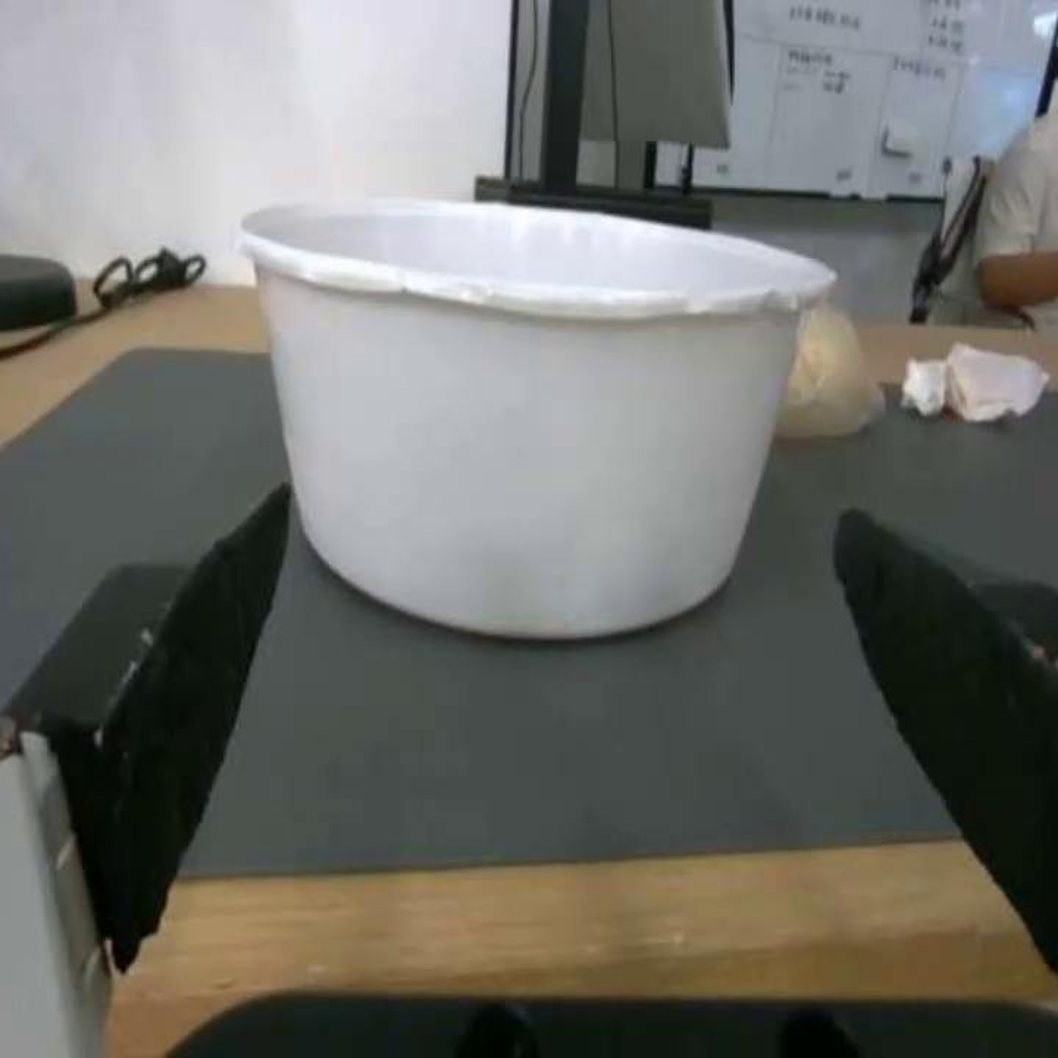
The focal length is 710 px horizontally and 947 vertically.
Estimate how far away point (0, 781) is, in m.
0.070
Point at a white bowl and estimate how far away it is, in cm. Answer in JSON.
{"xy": [532, 398], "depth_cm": 19.4}
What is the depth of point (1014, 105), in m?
2.704
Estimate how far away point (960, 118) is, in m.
2.697
